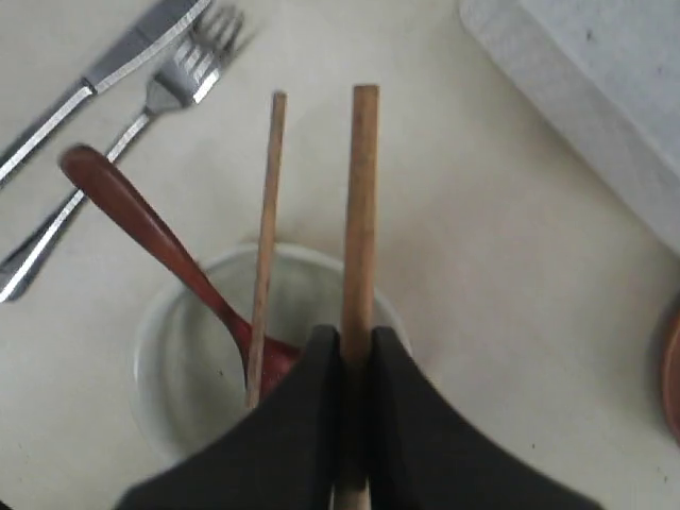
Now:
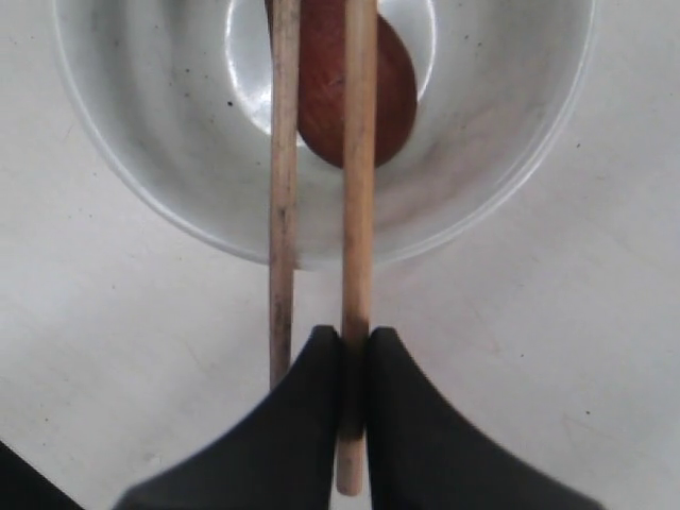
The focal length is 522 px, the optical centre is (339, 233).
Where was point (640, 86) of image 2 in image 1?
[471, 366]
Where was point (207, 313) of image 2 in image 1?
hidden
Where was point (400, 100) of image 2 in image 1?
hidden
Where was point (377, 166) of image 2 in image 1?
hidden
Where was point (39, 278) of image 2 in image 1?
[100, 468]
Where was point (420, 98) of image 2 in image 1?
hidden
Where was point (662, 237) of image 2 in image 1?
hidden
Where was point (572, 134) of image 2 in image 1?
hidden
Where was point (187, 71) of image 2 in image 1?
[197, 366]
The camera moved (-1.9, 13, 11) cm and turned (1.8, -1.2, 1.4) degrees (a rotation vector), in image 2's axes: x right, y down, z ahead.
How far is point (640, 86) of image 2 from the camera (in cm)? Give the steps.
Match in image 1: (471, 366)
Lens distortion: small
Corrected for the turn = (471, 366) rotated by (-1.8, 1.2, -1.4) degrees = (487, 381)
Shift in y = 381 - 86 = 295 px
Pixels from centre = 381 - 233 = 148 px
Depth = (focal length × move down - pixels from centre × move ahead) / shift = (522 × 13 - 148 × 11) / 295 = (6786 - 1628) / 295 = 5158 / 295 = 17.5 cm
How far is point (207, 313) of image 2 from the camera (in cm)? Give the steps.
Match in image 1: hidden, so can't triangulate
Depth ≈ 19.0 cm
